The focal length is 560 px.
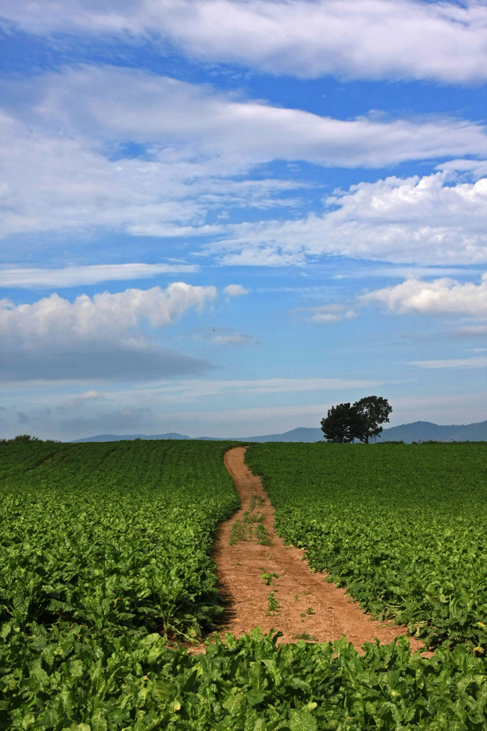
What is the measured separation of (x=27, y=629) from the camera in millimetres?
9180

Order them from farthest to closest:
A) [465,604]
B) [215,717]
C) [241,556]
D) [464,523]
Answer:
[464,523] → [241,556] → [465,604] → [215,717]

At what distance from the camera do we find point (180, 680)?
20.4 feet

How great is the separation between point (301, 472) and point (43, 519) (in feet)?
121

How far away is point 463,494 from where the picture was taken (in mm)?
41906

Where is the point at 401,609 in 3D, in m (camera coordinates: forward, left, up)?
(11.11, -3.15, -4.86)

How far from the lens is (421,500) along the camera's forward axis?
1508 inches

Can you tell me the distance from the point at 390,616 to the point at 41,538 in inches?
338

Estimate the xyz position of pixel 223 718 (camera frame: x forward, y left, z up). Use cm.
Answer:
(556, 20, -353)

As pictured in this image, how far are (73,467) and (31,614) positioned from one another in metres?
52.2

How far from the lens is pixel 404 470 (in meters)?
55.6

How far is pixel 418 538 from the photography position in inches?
626

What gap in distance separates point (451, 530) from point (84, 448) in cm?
6375

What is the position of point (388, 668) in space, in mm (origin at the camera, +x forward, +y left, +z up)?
(6855, -1788, -3730)

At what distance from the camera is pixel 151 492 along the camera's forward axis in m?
36.6

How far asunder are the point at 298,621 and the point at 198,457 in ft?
183

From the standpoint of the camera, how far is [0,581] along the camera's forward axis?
31.5 ft

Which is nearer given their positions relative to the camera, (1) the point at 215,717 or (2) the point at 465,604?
(1) the point at 215,717

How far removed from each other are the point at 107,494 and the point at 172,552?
22.6 meters

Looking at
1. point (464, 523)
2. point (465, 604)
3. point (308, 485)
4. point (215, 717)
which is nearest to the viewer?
point (215, 717)

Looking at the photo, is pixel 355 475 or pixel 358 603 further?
pixel 355 475

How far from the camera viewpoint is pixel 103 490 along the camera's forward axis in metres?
38.8

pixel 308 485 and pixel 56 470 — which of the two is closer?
pixel 308 485
